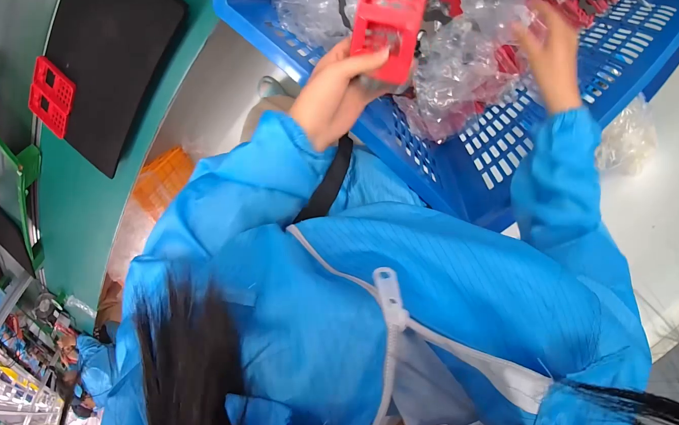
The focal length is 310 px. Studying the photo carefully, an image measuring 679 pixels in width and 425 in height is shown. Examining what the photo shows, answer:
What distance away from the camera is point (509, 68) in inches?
19.97

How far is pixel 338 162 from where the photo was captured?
0.380m

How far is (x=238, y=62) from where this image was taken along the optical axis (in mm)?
901

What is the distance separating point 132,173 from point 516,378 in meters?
0.625

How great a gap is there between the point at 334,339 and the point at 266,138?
0.190 meters

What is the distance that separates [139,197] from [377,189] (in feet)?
3.219

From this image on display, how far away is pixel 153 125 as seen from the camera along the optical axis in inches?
17.40

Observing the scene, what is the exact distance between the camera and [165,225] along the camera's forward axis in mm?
284

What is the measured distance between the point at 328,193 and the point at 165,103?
309 millimetres

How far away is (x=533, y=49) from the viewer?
26.4 cm

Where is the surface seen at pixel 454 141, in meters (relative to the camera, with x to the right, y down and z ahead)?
(0.234, -0.141, 0.590)

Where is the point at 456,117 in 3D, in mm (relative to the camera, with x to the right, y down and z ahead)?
(244, -192, 595)

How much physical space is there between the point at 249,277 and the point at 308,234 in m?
0.067

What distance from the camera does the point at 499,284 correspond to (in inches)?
6.49

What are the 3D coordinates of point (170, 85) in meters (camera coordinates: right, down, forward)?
(-0.260, -0.190, 0.401)

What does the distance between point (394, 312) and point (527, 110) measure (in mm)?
504

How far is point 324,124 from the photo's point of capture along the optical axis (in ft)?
0.946

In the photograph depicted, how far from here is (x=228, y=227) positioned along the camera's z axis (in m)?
0.275
